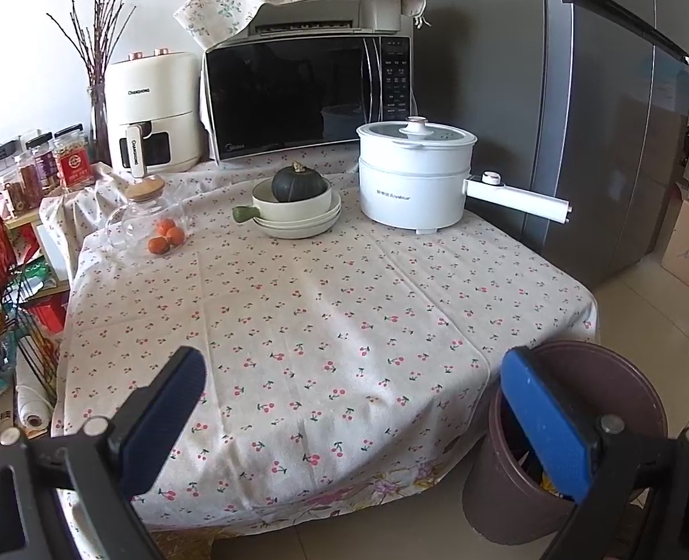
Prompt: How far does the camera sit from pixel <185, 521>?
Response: That's 281 mm.

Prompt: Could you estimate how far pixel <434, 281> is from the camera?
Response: Pixel <434, 281> sits about 524 mm away.

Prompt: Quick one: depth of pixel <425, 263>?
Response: 566 mm or so.

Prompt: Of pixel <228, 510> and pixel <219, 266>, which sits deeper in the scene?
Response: Farther: pixel <219, 266>

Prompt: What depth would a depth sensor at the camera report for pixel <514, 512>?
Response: Its depth is about 339 mm.

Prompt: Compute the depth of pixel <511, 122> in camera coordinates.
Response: Roughly 660 mm.

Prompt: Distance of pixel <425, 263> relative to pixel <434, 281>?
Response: About 52 mm.

